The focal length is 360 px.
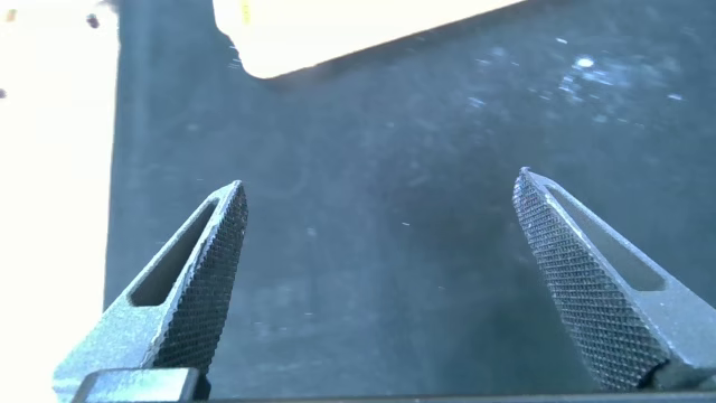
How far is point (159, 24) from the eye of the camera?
1.623 ft

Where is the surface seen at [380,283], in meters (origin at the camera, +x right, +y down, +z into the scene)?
(0.026, 0.072, 0.313)

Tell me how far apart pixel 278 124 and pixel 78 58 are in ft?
1.102

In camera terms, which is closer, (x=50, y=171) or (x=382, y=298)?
(x=382, y=298)

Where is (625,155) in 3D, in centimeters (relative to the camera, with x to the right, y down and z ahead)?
(24.6, -4.0, 32.0)

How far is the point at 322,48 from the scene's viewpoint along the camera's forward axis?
16.06 inches

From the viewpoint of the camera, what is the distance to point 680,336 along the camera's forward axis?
2.54 inches

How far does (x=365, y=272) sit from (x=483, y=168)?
14.7 centimetres

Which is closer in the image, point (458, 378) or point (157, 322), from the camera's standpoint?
point (157, 322)

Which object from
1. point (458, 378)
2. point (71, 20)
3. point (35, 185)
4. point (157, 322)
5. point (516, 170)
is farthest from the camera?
point (71, 20)

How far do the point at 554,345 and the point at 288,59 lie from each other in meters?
0.378

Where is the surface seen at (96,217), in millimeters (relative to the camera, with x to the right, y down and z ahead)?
(-274, 19, 387)

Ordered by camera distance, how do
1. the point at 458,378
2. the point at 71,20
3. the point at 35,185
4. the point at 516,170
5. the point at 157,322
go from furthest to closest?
the point at 71,20 > the point at 35,185 > the point at 516,170 > the point at 458,378 > the point at 157,322

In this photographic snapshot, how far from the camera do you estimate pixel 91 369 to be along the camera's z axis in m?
0.063

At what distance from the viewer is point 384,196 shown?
0.344 m

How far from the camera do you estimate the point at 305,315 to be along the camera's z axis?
1.025 feet

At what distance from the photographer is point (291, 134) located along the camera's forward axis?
388 mm

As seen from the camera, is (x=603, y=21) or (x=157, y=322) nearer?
(x=157, y=322)

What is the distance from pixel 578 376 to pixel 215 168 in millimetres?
374

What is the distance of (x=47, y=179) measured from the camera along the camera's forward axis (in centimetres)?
42.0

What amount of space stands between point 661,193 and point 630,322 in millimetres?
312

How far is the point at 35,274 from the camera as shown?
373 millimetres

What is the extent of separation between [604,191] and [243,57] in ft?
1.265
